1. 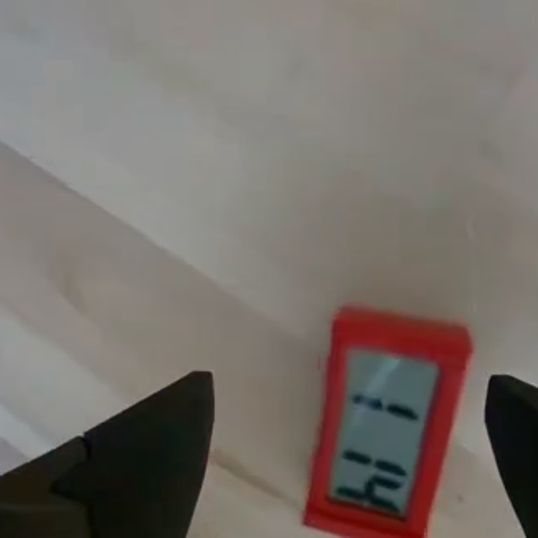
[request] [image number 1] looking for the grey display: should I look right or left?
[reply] right
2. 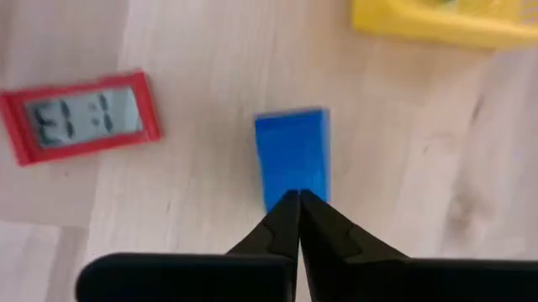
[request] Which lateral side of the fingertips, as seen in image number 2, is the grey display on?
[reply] left
